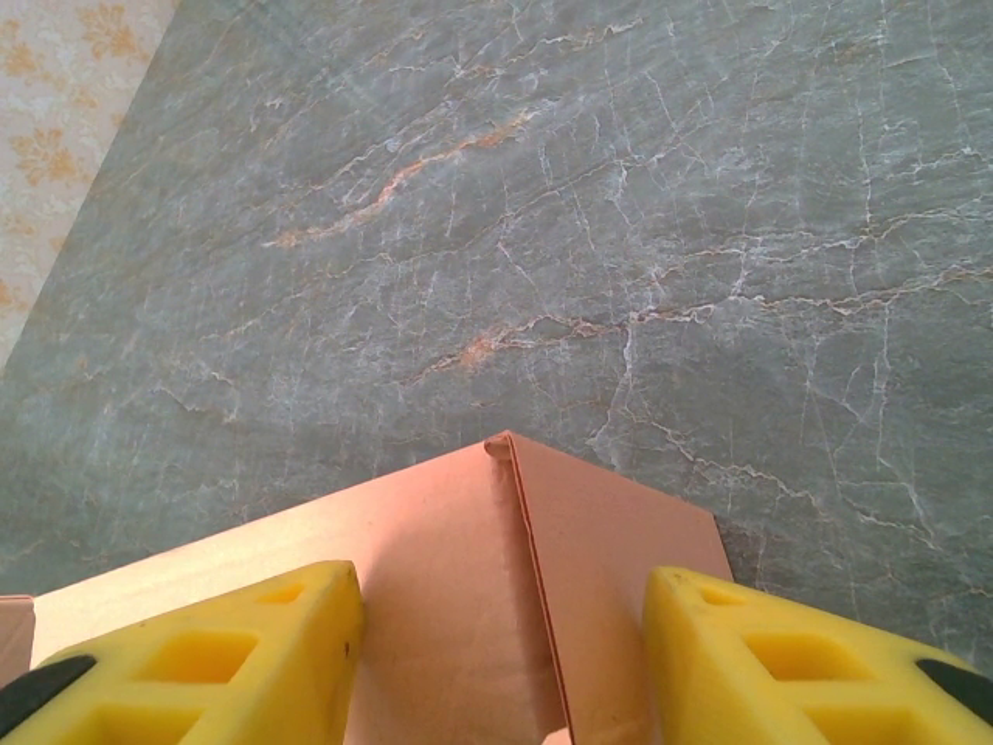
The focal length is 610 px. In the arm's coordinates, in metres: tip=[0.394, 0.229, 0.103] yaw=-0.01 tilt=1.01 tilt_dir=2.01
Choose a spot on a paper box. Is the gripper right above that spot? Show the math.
Paper box: at (505, 554)
Going straight down, the gripper lands at: (505, 595)
Gap right in the image ≈ 0.006 m
Gap up in the image ≈ 0.005 m
Image right, in the arm's axes = (cos(yaw), sin(yaw)) = (cos(-0.01), sin(-0.01)) = (1.000, -0.010)
Image up, in the arm's axes = (-sin(yaw), cos(yaw)) = (0.010, 1.000)
Move = gap right * image right + gap up * image up = 0.006 * (1.000, -0.010) + 0.005 * (0.010, 1.000) = (0.006, 0.005) m
New position = tip + move = (0.394, 0.229) + (0.006, 0.005) = (0.400, 0.234) m
Length of the move = sqrt(0.006^2 + 0.005^2) = 0.008 m
Lined up (within 0.02 m)? 0.008 < 0.02, so yes
